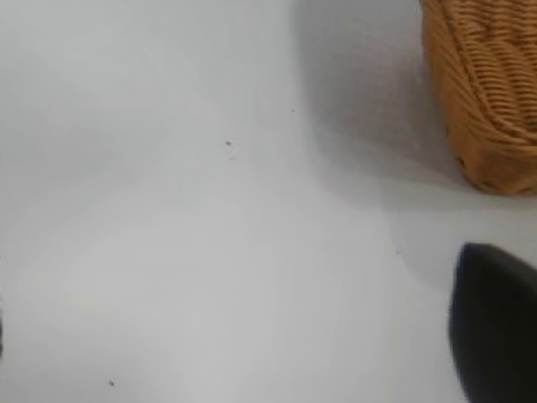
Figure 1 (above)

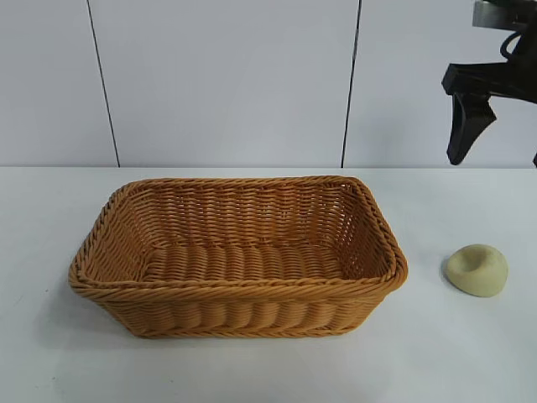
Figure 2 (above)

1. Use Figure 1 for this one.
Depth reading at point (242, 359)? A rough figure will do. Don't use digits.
three hundred eighty-five millimetres
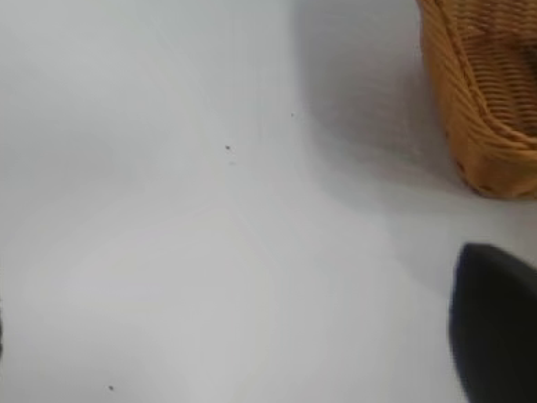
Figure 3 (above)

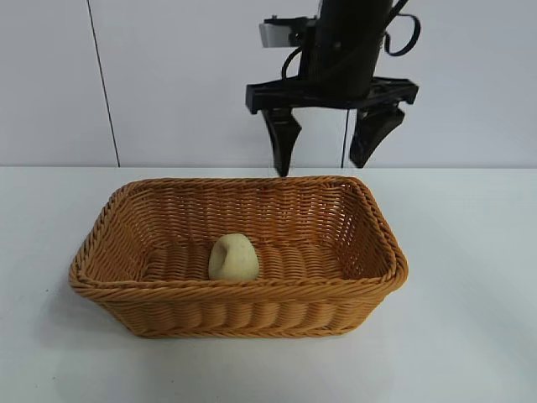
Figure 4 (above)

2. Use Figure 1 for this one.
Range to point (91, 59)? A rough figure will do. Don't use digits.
four hundred eighty-eight millimetres
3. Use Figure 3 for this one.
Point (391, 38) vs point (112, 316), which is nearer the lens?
point (112, 316)
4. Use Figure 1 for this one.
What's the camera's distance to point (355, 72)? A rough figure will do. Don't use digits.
five hundred eight millimetres
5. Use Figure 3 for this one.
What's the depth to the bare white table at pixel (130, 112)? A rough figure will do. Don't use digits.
four hundred sixty-nine millimetres
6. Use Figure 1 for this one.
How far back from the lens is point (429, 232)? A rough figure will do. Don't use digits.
four hundred forty-one millimetres
